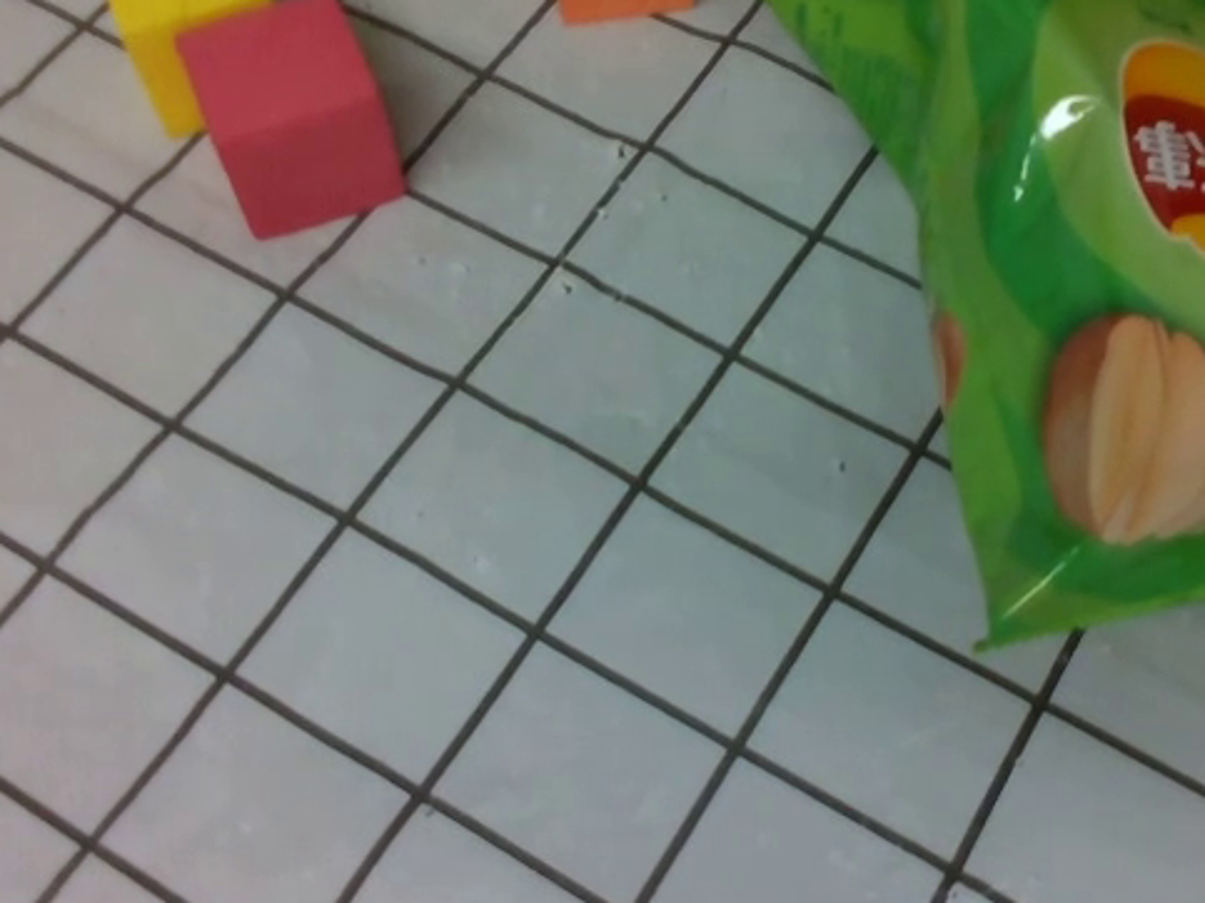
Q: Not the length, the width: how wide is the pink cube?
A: About 0.035 m.
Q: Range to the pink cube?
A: About 0.325 m.
